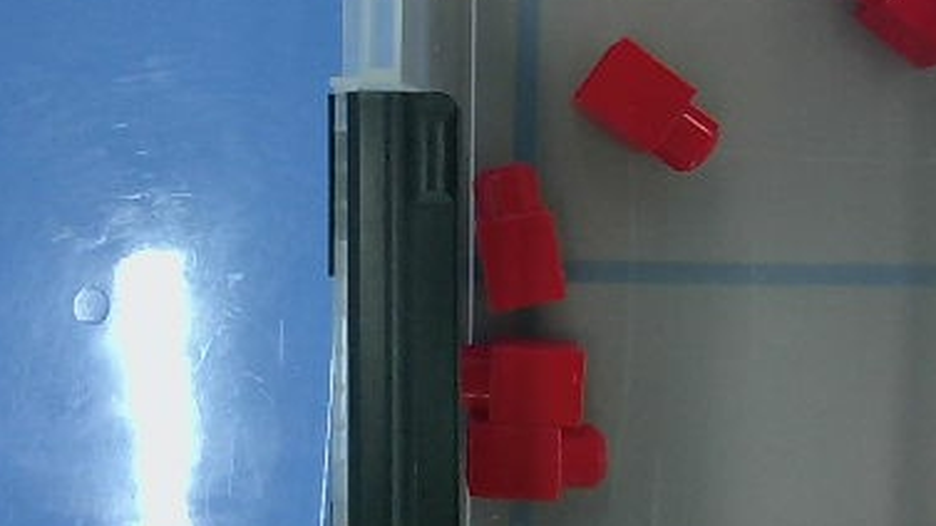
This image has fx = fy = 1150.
<question>What's the overall length of the red block at (634, 98)?</question>
<answer>2.2 inches</answer>
<question>How wide should I open the fingers to get around the red block at (634, 98)?</question>
<answer>1.3 inches</answer>
<question>How far from the camera would you say the red block at (634, 98) is?</question>
<answer>18.2 inches</answer>
<question>What is the depth value of the blue tray?</question>
<answer>19.7 inches</answer>
